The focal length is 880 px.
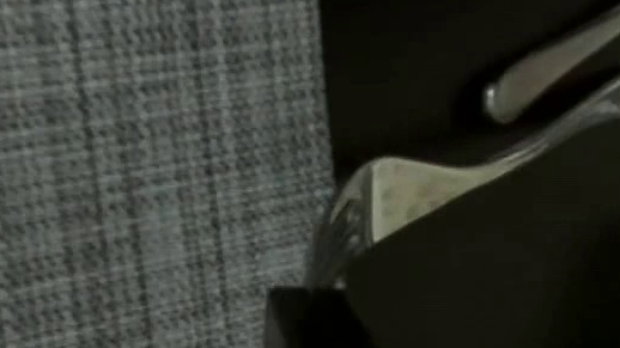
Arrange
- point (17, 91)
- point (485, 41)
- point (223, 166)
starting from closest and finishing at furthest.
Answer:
point (17, 91) < point (223, 166) < point (485, 41)

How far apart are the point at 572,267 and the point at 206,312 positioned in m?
0.130

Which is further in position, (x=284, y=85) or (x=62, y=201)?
(x=284, y=85)

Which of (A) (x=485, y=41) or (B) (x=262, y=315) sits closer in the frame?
(B) (x=262, y=315)

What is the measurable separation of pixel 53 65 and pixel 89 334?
0.062 meters

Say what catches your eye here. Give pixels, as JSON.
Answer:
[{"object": "silver fork", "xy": [441, 184]}]

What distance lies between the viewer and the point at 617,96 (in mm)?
290

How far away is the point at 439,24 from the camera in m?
0.250

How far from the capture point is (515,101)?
0.873 feet

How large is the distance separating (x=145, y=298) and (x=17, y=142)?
1.90 inches

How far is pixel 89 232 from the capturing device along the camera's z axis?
0.636 feet

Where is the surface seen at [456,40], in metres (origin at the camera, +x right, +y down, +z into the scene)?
(0.038, -0.036, 0.254)

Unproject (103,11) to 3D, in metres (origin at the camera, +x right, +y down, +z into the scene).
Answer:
(-0.046, -0.036, 0.193)

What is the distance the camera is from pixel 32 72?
0.604 ft

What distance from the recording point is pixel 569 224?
0.287 m

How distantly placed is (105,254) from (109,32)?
50 millimetres

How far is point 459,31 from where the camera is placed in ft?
0.834

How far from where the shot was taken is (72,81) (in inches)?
7.46
